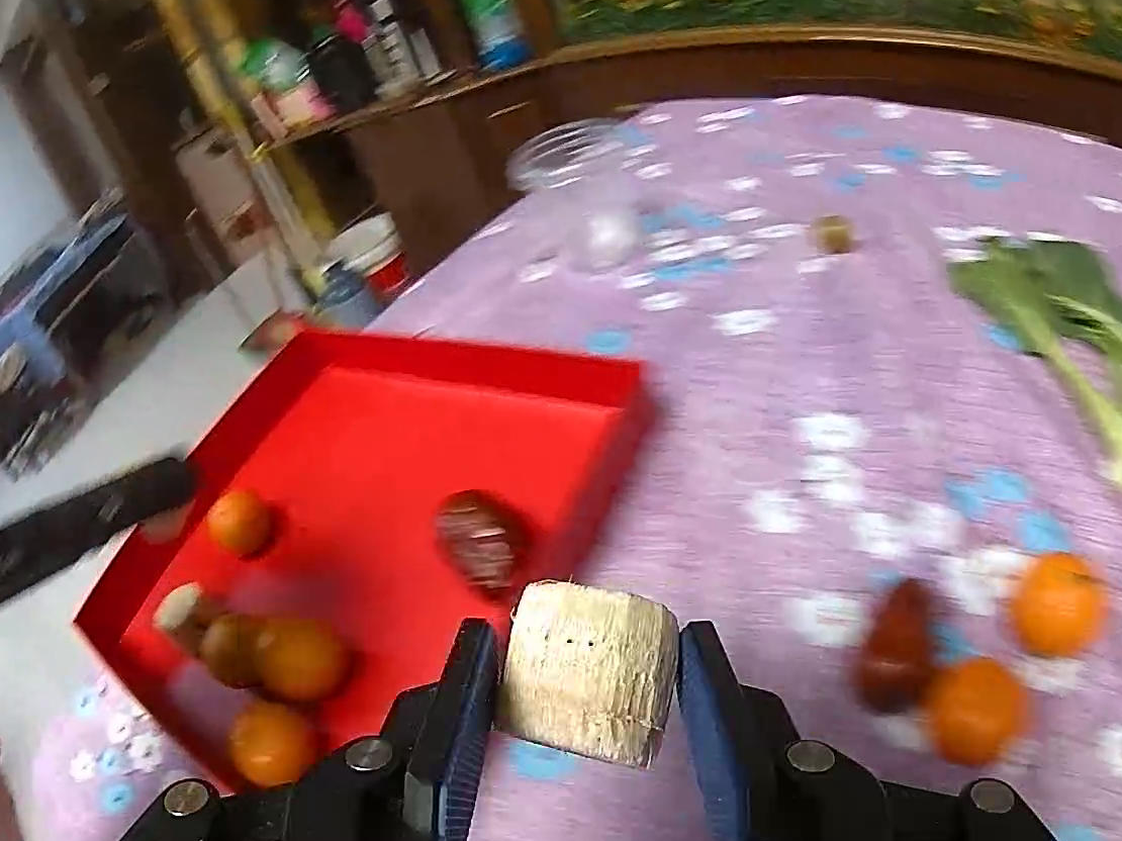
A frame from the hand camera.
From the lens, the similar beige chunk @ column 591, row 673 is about 0.107m away.
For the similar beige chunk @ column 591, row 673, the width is 0.032m.
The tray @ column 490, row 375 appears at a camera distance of 0.318m.
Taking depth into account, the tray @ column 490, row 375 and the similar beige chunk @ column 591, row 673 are 0.233m apart.
